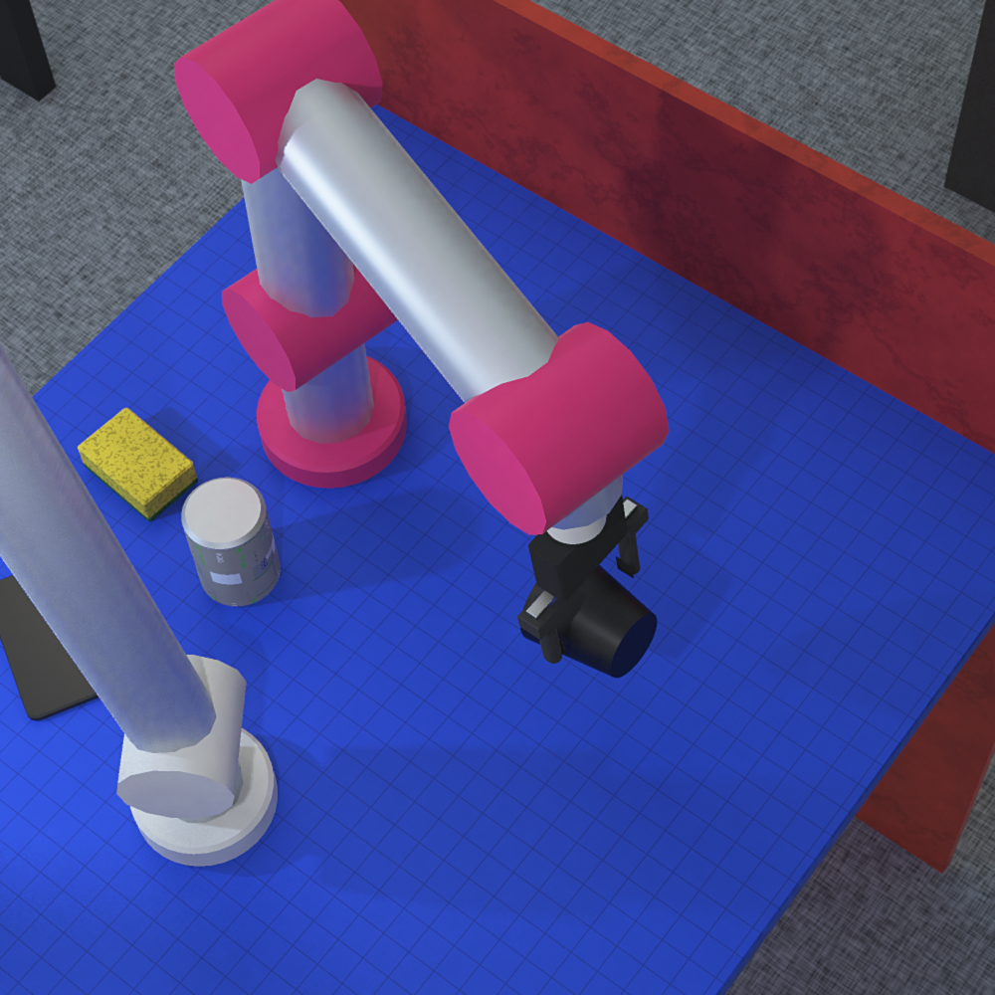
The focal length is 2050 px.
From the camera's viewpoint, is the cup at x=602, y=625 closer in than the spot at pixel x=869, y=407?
yes
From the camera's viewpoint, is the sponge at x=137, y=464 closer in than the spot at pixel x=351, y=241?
no
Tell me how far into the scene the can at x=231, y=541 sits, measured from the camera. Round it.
6 feet
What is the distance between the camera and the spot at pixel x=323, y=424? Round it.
6 feet
